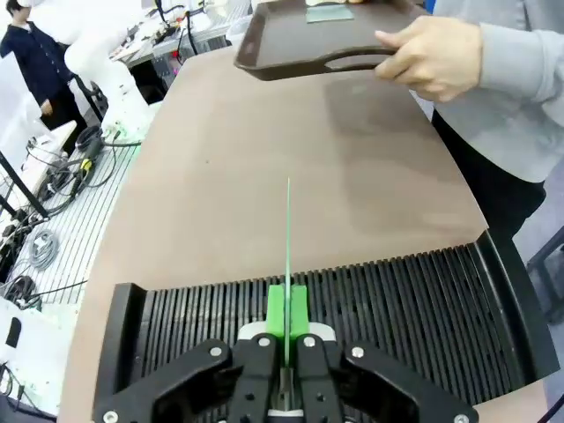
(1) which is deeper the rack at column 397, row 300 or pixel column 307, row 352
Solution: rack at column 397, row 300
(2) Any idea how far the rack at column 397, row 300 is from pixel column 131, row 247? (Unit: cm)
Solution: 39.5
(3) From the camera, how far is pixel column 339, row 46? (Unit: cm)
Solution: 39.0
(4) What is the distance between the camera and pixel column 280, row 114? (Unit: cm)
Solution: 60.2
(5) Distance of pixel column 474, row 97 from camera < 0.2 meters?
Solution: No.
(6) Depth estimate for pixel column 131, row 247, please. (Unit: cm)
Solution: 46.4
